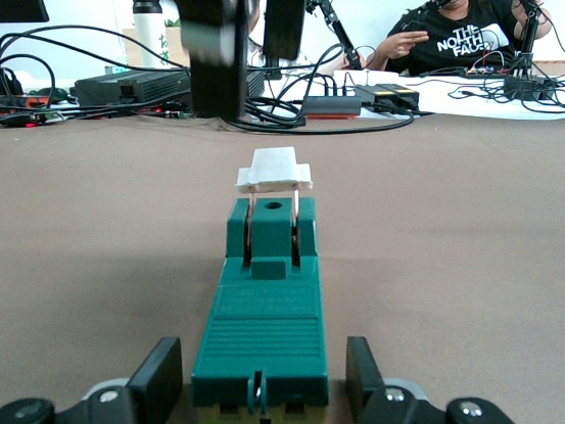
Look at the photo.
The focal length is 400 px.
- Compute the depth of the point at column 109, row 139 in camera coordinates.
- The distance between the lens and the point at column 109, row 139 is 20.9 in.
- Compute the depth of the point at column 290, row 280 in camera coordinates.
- The distance between the lens and the point at column 290, row 280 is 6.6 in.
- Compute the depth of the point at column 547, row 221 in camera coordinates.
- The distance between the lens and the point at column 547, row 221 is 10.9 in.
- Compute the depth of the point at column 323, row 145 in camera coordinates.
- The distance between the lens and the point at column 323, row 145 is 18.8 in.
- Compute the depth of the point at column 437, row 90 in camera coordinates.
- The distance between the lens and the point at column 437, row 90 is 35.0 in.
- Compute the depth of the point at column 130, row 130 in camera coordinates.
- The distance between the lens and the point at column 130, row 130 is 22.9 in.
